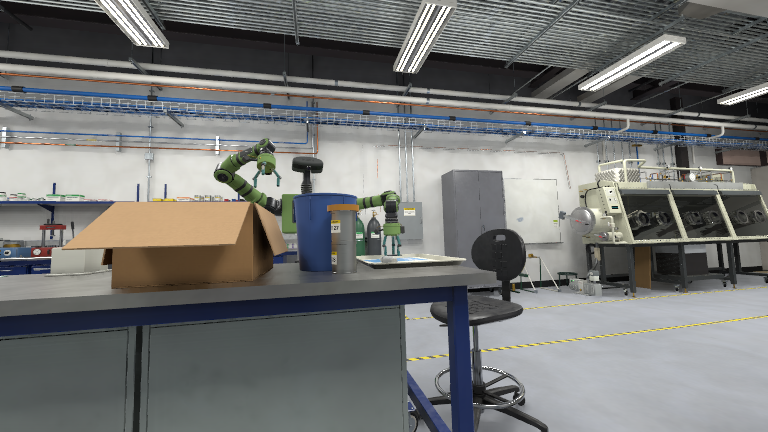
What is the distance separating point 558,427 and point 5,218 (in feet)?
21.37

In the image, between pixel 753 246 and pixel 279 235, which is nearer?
pixel 279 235

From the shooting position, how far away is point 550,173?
19.648ft

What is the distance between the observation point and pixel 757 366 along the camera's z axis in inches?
86.01

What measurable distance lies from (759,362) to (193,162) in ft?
21.12

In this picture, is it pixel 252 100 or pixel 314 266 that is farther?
pixel 252 100

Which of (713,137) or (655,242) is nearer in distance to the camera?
(655,242)

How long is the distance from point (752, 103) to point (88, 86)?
1380.6cm

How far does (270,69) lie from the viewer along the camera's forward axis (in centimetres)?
493.5

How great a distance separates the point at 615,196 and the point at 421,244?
318.4cm

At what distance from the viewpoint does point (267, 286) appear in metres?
0.74

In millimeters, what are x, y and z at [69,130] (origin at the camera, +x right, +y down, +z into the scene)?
(-4438, -1207, 4251)

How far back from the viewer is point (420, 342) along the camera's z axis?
288.5cm

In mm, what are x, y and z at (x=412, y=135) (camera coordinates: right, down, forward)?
(506, -1428, 5344)

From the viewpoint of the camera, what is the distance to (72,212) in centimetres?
418.1

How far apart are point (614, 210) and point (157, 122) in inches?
280.78

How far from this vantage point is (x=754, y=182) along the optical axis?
23.633ft

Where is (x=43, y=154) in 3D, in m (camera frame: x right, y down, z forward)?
(-4.703, -0.849, 4.161)

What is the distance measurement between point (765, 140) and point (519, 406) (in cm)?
992.9

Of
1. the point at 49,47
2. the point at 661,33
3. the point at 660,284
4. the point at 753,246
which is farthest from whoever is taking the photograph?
the point at 753,246

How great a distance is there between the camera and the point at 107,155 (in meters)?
4.33

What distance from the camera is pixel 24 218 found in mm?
4056

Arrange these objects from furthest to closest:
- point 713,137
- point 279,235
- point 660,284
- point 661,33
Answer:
point 713,137 > point 660,284 > point 661,33 > point 279,235
